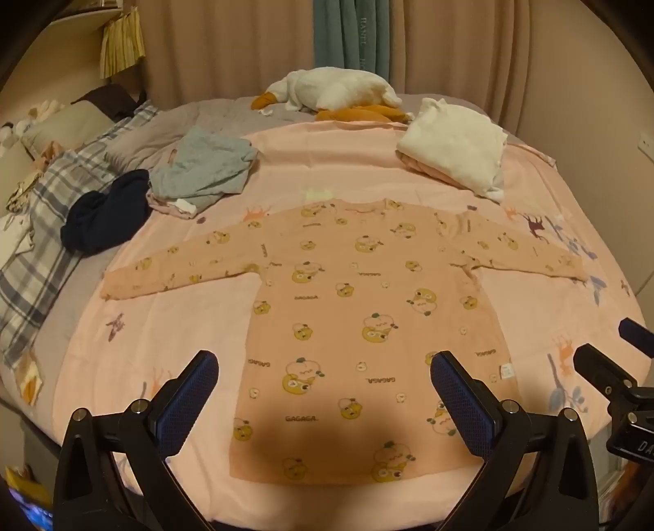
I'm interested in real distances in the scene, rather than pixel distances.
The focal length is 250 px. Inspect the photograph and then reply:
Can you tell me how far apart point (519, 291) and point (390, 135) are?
0.498 metres

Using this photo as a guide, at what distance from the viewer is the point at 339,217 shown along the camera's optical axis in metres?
0.455

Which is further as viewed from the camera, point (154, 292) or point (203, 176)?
point (203, 176)

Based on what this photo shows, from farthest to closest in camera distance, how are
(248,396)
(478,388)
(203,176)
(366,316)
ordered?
(203,176) > (366,316) > (248,396) > (478,388)

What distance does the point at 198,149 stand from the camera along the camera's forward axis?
0.541m

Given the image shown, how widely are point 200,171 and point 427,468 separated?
2.319ft

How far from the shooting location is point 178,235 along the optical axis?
1.524 feet

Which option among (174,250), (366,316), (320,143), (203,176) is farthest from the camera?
(320,143)

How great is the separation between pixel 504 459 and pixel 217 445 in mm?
279

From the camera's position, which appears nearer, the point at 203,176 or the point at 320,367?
the point at 320,367

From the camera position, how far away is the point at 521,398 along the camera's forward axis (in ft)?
0.749

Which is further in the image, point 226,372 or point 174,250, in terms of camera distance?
point 174,250

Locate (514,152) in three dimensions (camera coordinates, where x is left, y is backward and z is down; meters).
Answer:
(-0.613, -0.568, -0.417)

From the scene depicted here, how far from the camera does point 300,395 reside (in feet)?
0.853

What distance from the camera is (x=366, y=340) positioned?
304 millimetres

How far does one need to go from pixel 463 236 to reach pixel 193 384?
0.469 meters

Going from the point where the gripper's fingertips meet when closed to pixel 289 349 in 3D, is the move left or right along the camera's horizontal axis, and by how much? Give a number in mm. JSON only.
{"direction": "left", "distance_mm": 44}

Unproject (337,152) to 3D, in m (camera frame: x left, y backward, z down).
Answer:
(-0.031, -0.579, -0.323)

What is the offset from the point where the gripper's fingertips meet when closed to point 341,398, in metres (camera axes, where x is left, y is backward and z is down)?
(-0.018, -0.126, 0.096)

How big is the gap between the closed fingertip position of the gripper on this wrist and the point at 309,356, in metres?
0.171

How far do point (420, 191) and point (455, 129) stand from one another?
20.2cm

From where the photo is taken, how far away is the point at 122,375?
0.875 ft

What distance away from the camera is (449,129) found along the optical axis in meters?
0.483

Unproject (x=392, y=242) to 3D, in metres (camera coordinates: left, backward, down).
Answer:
(-0.113, -0.414, -0.065)

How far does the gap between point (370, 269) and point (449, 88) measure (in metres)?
1.361

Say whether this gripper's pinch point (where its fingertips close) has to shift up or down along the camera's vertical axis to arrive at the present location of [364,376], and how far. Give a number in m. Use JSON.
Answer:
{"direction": "down", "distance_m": 0.075}

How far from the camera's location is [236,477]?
194 mm
